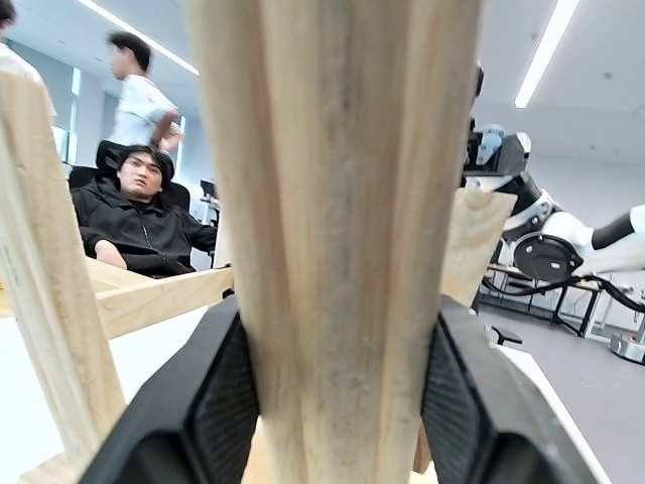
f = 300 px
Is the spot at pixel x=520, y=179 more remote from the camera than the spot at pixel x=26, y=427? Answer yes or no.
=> Yes.
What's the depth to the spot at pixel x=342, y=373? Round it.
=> Around 3 in.
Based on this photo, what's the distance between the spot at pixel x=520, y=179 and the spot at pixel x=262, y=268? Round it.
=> Around 14 in.
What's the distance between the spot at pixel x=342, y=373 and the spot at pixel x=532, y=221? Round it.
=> Around 15 in.
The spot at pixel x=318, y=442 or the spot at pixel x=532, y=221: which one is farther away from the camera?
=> The spot at pixel x=532, y=221.
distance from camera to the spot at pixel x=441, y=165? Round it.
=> Around 2 in.
